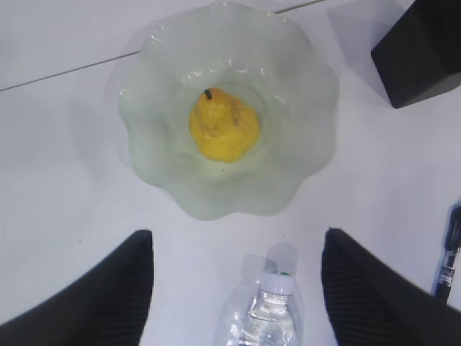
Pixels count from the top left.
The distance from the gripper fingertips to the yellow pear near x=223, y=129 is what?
21.8 centimetres
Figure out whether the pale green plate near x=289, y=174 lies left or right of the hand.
right
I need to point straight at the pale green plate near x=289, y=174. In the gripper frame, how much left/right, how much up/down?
right 5.5 centimetres; down 6.6 centimetres
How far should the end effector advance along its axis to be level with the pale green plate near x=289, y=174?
22.6 centimetres
